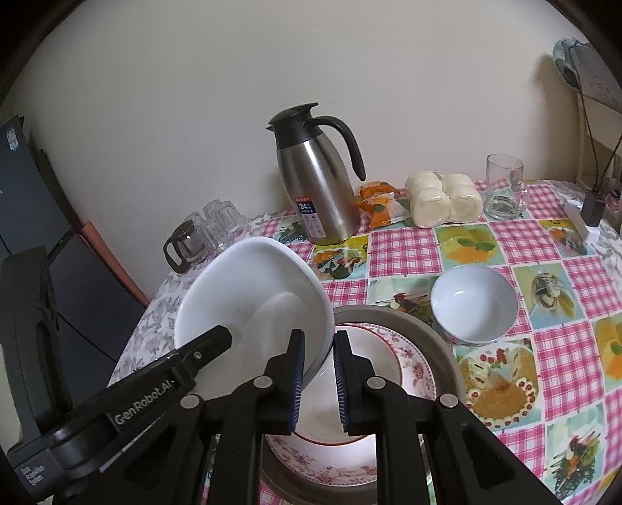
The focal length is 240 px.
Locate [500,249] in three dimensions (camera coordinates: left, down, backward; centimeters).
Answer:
(-31.5, -4.1, -31.5)

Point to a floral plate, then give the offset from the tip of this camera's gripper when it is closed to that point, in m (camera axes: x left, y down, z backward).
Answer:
[412, 361], offset (-0.100, 0.055, -0.092)

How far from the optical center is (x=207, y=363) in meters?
0.134

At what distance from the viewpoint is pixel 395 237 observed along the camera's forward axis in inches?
16.89

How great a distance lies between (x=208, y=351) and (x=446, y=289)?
0.900 ft

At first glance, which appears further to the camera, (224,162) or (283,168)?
(224,162)

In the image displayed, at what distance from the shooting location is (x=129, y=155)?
631 mm

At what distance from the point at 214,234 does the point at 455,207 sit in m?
0.566

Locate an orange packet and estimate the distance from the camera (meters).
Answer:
(379, 202), 0.455 meters

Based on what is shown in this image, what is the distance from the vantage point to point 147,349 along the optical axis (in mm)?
453

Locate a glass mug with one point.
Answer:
[505, 187]

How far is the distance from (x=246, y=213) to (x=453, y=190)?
1.968ft

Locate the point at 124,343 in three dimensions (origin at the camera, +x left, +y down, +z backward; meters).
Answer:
(1.174, 0.428, -1.082)

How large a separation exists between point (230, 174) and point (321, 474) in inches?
28.80

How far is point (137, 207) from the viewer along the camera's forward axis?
809 mm

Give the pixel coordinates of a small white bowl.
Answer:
(472, 307)

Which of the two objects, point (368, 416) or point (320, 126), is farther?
point (320, 126)

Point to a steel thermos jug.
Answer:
[319,187]

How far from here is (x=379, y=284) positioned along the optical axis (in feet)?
1.210

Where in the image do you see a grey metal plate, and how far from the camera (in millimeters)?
[439,342], 213 millimeters

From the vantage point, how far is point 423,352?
0.218 meters

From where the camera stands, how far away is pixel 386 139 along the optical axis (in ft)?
1.607

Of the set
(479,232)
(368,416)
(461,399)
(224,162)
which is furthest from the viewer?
(224,162)
